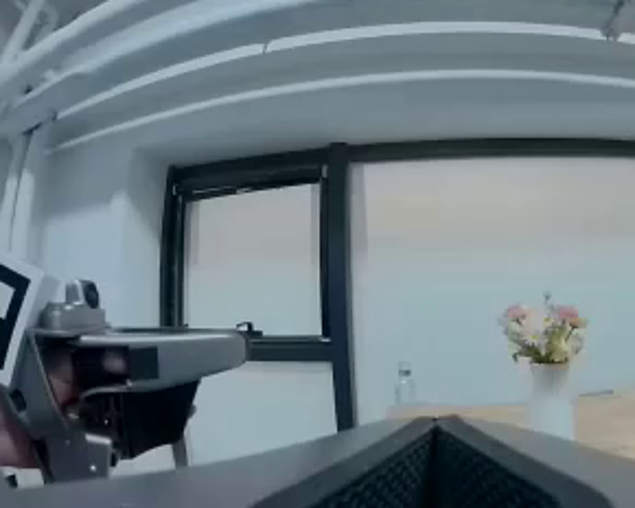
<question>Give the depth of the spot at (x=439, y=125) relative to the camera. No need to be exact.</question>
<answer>1.3 m</answer>
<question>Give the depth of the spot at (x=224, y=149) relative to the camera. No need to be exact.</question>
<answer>1.6 m</answer>
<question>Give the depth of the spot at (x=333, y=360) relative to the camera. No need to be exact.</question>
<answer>1.4 m</answer>
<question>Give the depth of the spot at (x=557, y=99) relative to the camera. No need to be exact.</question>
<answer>1.0 m</answer>
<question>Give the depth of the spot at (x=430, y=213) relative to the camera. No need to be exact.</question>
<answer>1.4 m</answer>
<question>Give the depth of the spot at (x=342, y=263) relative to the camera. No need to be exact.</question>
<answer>1.4 m</answer>
